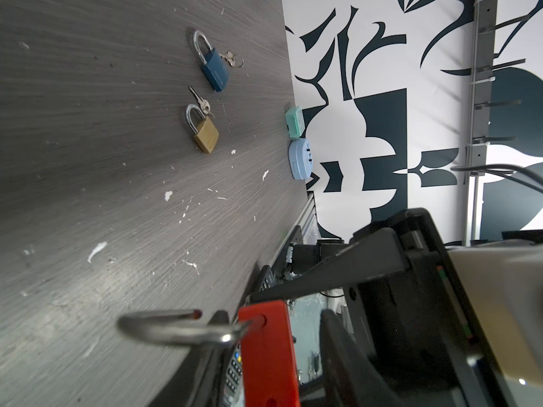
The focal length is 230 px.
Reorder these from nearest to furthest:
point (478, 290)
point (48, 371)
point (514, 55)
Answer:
1. point (478, 290)
2. point (48, 371)
3. point (514, 55)

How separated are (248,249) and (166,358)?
6.97 inches

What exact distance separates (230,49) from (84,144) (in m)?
0.264

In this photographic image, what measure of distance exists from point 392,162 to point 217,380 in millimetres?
715

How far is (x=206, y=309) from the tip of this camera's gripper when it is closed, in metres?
0.210

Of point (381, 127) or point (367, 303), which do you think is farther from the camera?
point (381, 127)

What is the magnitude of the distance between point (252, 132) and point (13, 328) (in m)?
0.344

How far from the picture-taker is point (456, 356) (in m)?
0.098

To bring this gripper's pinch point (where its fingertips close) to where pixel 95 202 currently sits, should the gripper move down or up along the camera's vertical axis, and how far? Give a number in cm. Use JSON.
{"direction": "up", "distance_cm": 4.8}

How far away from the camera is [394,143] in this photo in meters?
0.650

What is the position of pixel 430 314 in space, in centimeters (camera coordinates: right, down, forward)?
(7.3, 4.8, 10.6)

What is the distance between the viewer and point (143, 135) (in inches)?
8.03

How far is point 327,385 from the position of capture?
0.086m

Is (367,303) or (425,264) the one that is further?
(367,303)

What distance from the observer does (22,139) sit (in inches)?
5.24

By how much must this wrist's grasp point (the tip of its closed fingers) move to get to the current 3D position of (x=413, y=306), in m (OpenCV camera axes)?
(0.071, 0.000, 0.018)

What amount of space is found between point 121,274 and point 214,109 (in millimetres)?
212

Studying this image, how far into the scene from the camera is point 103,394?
0.172 m

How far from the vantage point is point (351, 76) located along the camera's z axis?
631 millimetres

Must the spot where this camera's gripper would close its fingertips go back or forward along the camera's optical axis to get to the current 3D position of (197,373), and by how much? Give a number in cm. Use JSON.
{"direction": "back", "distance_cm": 3.1}

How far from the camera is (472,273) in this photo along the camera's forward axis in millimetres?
101

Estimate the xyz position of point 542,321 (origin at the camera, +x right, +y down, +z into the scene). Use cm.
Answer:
(8.4, 3.4, 7.1)

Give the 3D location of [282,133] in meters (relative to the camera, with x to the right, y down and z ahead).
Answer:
(0.028, -0.157, 0.541)

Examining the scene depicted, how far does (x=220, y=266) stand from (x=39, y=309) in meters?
0.180

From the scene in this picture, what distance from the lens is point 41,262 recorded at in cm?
14.1

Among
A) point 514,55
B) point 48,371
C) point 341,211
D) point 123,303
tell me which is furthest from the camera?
point 341,211

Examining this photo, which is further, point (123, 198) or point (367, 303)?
point (123, 198)
